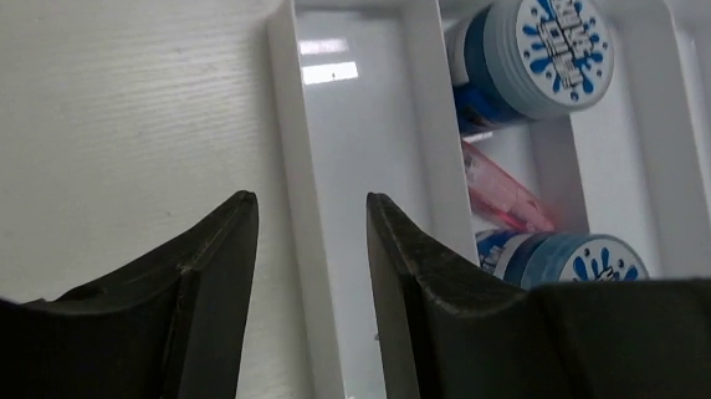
Were the round jar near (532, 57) exchanged with an item placed at the very middle of the picture, in which direction, right or left, would the item be carried?
a. left
b. right
b
If the camera were rotated 180 degrees about its viewing axis, would the round jar appear to the left of the gripper?
a. yes
b. no
a
